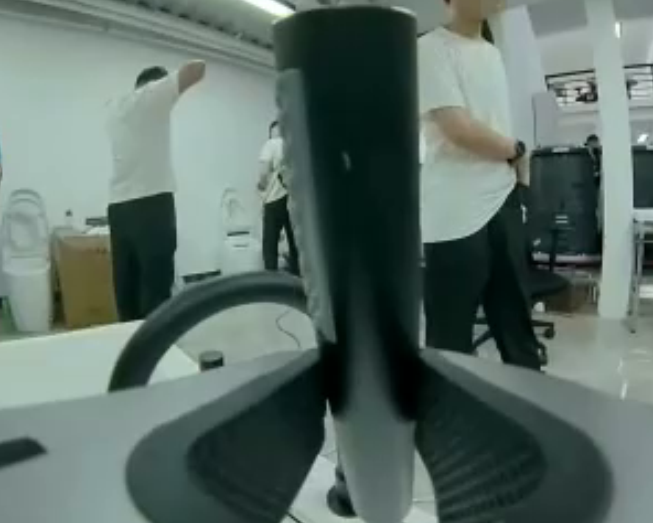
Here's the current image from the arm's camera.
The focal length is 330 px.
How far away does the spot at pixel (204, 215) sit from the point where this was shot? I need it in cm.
365.7 cm
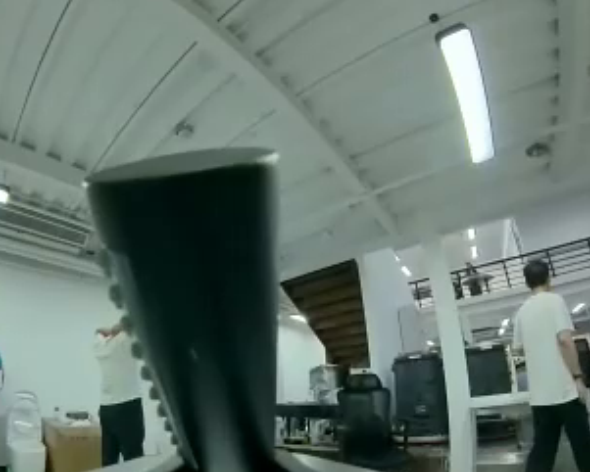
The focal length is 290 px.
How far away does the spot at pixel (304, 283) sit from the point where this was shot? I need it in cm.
488.2 cm
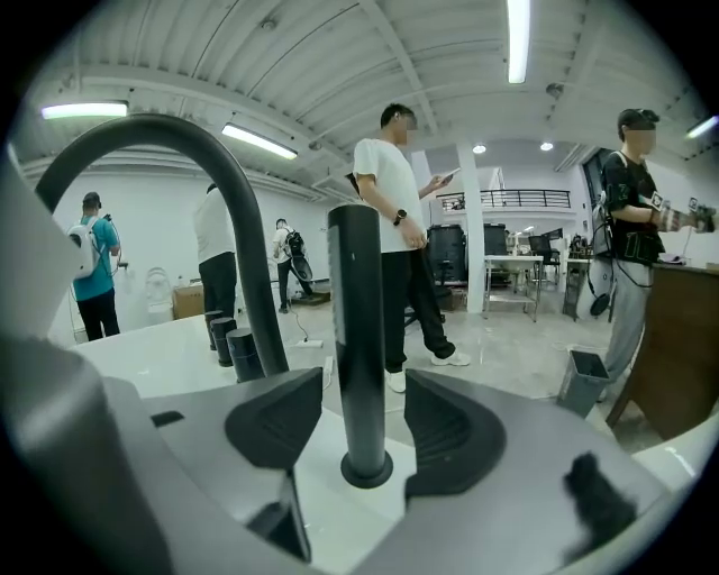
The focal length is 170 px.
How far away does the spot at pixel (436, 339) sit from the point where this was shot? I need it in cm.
105.7 cm
